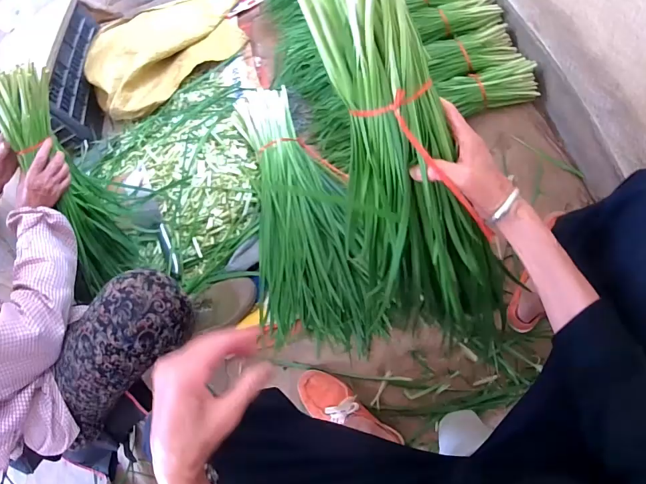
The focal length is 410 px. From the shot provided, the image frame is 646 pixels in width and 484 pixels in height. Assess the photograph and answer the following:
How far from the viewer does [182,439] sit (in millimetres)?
268

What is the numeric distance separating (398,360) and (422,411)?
4.48 inches

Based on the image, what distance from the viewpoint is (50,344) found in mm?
515

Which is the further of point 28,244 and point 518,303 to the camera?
point 518,303

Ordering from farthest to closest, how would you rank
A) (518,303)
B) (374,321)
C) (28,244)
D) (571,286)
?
(374,321) > (518,303) > (28,244) > (571,286)

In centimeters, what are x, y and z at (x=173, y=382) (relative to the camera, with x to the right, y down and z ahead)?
(-11.2, 10.7, 28.3)

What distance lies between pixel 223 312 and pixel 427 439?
488 millimetres

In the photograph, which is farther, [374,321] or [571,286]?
[374,321]

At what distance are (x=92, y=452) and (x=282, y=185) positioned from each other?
2.288 feet

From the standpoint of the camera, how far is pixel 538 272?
14.61 inches

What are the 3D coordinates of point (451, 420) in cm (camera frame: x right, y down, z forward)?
(24.1, 32.7, 68.0)

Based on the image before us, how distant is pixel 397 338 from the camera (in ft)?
2.57

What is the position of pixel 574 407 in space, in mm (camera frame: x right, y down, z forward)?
(244, 158, 317)

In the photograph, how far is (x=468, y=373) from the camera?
72.8 cm

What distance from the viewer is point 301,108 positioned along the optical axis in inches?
37.25

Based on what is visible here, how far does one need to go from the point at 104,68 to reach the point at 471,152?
1059 millimetres

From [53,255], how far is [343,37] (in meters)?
0.56

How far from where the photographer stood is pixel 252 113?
0.87 metres

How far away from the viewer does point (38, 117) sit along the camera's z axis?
0.54 metres

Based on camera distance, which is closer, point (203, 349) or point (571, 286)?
point (203, 349)

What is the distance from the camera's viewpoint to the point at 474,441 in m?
0.56

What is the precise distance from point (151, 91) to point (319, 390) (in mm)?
905

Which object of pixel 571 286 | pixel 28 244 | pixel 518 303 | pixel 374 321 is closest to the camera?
pixel 571 286
